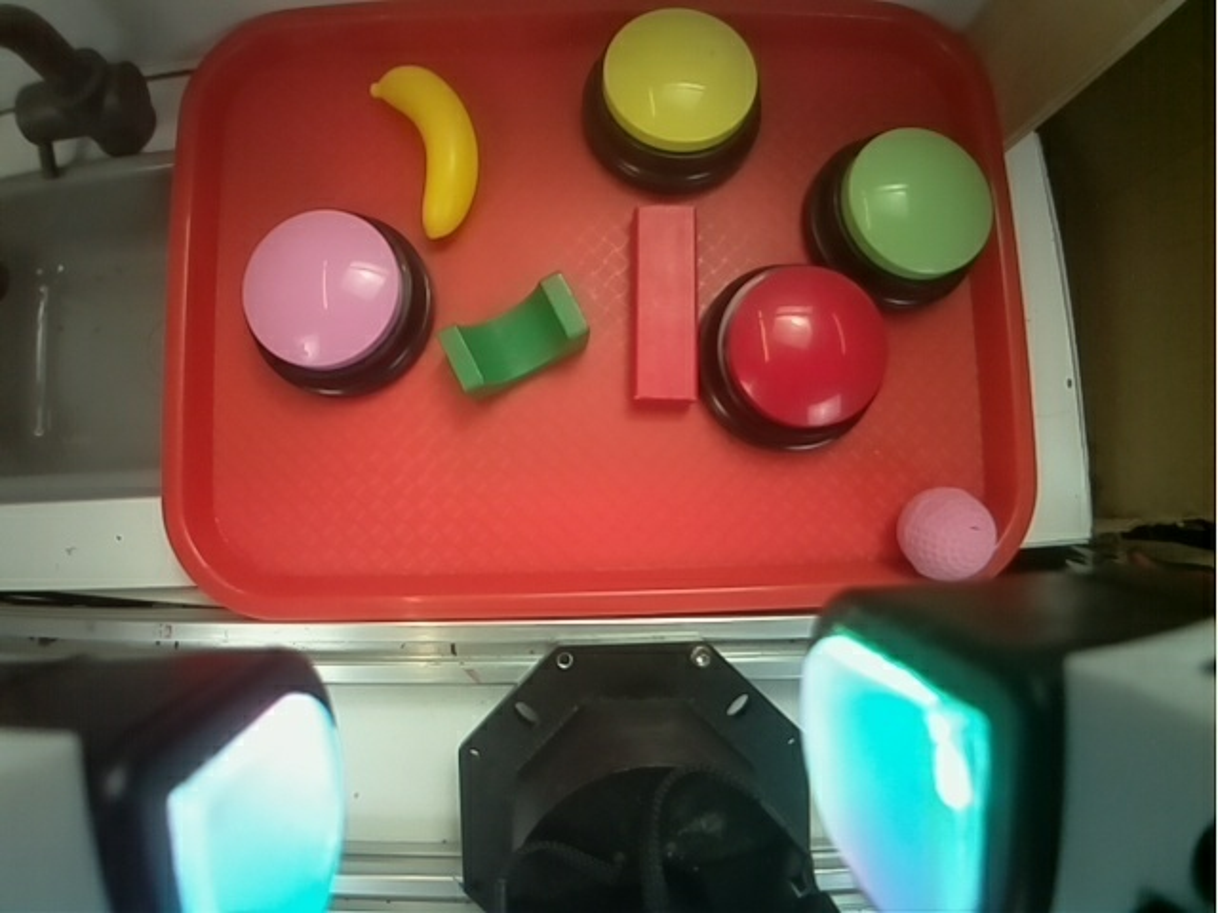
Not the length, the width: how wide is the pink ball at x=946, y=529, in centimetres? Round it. Roughly 4 cm
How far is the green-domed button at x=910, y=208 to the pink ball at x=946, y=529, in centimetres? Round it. Roughly 14 cm
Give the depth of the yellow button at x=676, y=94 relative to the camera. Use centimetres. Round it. Roughly 27 cm
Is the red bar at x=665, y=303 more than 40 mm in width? No
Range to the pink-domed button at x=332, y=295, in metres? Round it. Roughly 0.27 m
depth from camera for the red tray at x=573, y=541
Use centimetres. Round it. Roughly 29 cm
